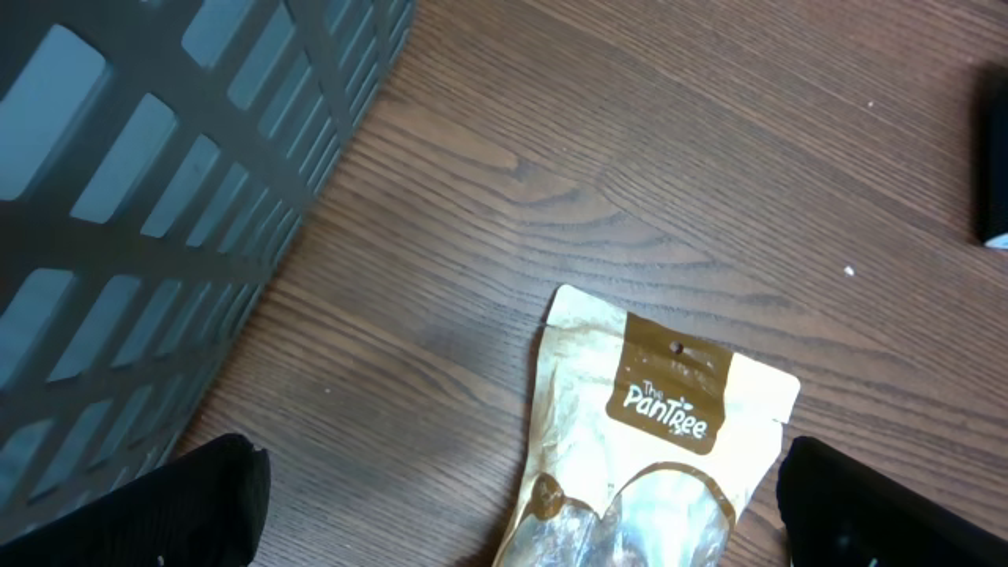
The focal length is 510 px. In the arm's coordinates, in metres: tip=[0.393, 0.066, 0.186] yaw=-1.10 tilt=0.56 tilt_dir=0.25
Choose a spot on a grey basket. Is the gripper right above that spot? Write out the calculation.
Grey basket: at (183, 104)
Where the gripper would land: (458, 375)
Error right in the picture ≈ -0.069 m
Error up in the picture ≈ 0.074 m
Picture right, in the arm's axes = (cos(yaw), sin(yaw)) = (cos(-1.10), sin(-1.10)) = (0.454, -0.891)
Picture up, in the arm's axes = (-sin(yaw), cos(yaw)) = (0.891, 0.454)
Move = error right × picture right + error up × picture up = -0.069 × (0.454, -0.891) + 0.074 × (0.891, 0.454) = (0.035, 0.095) m
Goal = tip + move = (0.393, 0.066) + (0.035, 0.095) = (0.428, 0.161) m
Distance to move = √(0.035² + 0.095²) = 0.101 m
Lined up (within 0.02 m)? 0.101 ≥ 0.02, so no
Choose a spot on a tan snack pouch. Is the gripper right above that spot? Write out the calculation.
Tan snack pouch: at (663, 410)
Where the gripper would land: (458, 375)
Error right in the picture ≈ 0.111 m
Error up in the picture ≈ -0.017 m
Picture right, in the arm's axes = (cos(yaw), sin(yaw)) = (cos(-1.10), sin(-1.10)) = (0.454, -0.891)
Picture up, in the arm's axes = (-sin(yaw), cos(yaw)) = (0.891, 0.454)
Move = error right × picture right + error up × picture up = 0.111 × (0.454, -0.891) + (-0.017) × (0.891, 0.454) = (0.035, -0.107) m
Goal = tip + move = (0.393, 0.066) + (0.035, -0.107) = (0.428, -0.041) m
Distance to move = √(0.035² + (-0.107)²) = 0.113 m
Lined up (within 0.02 m)? 0.113 ≥ 0.02, so no
